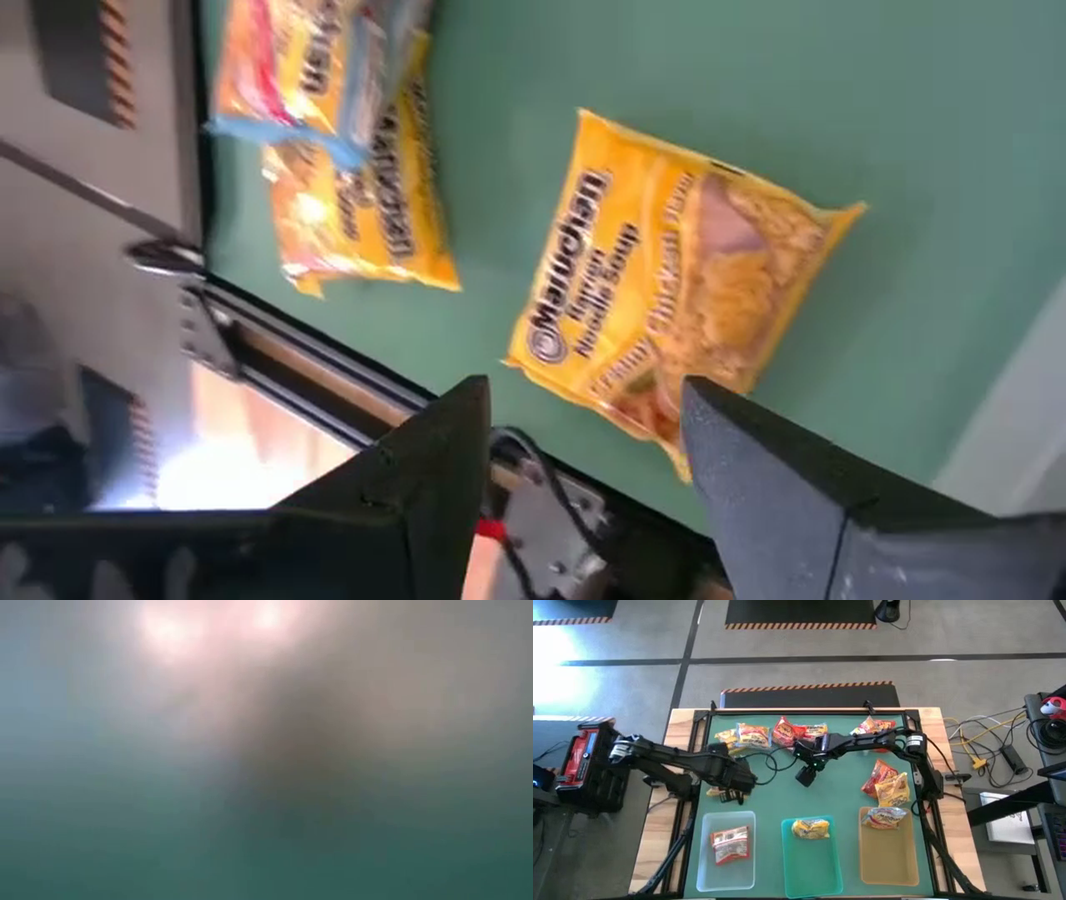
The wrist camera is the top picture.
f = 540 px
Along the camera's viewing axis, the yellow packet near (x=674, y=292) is 23.2 cm out.
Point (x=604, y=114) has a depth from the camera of 25.4 cm.
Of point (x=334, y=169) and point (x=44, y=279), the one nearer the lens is point (x=334, y=169).
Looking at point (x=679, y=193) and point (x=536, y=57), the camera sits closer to point (x=679, y=193).
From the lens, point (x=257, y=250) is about 39.2 cm away.
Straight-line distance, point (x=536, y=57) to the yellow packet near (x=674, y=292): 13.2 cm.
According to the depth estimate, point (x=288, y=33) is 23.6 cm from the camera.
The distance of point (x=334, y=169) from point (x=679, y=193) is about 17.7 cm.
